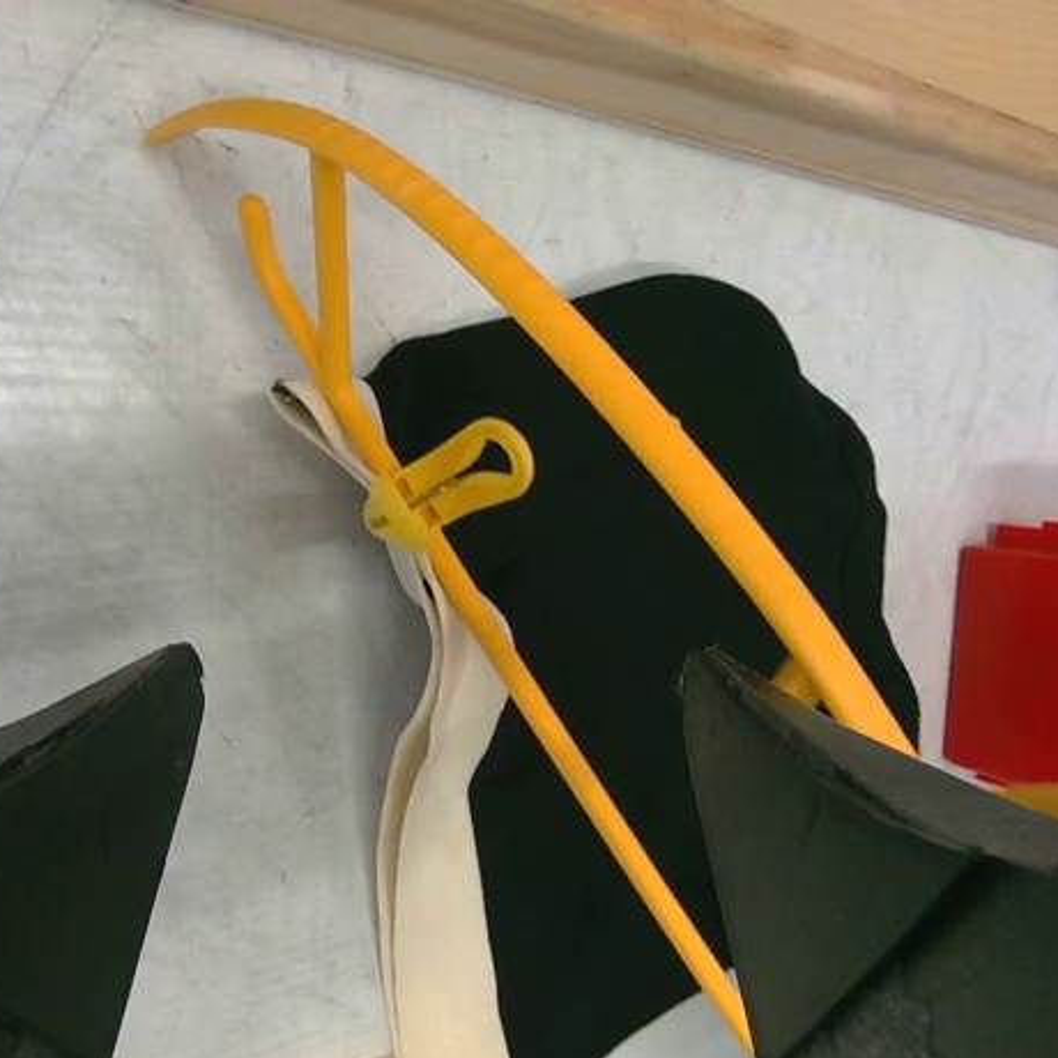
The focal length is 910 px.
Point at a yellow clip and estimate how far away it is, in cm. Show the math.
Location: (431, 493)
Endpoints: (429, 453), (463, 514)
Size in the image = sqrt((463 - 429)^2 + (514 - 453)^2) = 70 px
Actual size ≈ 1.4 cm
Distance = focal length * actual size / size in the image = 910 * 1.4 / 70 = 18.2 cm
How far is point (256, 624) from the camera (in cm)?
24.6
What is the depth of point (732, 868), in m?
0.123
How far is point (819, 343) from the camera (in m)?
0.342
